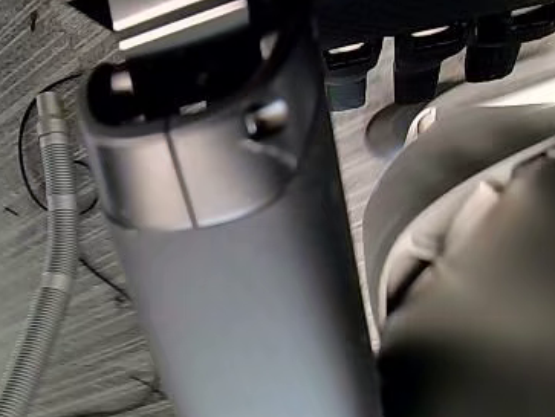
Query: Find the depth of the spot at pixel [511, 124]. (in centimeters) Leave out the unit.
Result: 19.4
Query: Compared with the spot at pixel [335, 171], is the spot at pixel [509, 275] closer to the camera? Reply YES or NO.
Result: NO
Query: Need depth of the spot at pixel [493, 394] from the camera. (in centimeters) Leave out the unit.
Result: 8.3
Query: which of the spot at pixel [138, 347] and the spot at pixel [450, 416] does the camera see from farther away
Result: spot at pixel [138, 347]
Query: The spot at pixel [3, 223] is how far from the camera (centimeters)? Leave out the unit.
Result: 72.9
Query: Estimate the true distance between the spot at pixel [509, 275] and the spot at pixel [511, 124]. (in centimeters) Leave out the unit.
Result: 11.3
